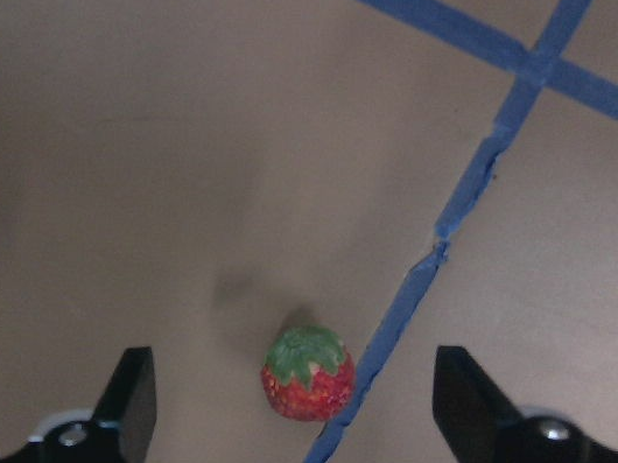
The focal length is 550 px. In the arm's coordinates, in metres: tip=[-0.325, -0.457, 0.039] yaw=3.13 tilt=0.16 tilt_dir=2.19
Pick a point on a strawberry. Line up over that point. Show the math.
Strawberry: at (308, 373)
Spot straight below the gripper: (282, 330)
Error right in the image: about 0.007 m
Error up in the image: about -0.009 m
Image right, in the arm's axes = (cos(yaw), sin(yaw)) = (cos(3.13), sin(3.13)) = (-1.000, 0.012)
Image up, in the arm's axes = (-sin(yaw), cos(yaw)) = (-0.012, -1.000)
Move = error right * image right + error up * image up = 0.007 * (-1.000, 0.012) + (-0.009) * (-0.012, -1.000) = (-0.007, 0.009) m
New position = tip + move = (-0.325, -0.457) + (-0.007, 0.009) = (-0.332, -0.448) m
Distance to move = sqrt((-0.007)^2 + 0.009^2) = 0.011 m
Lined up to begin with (within 0.02 m)? 0.011 < 0.02, so yes
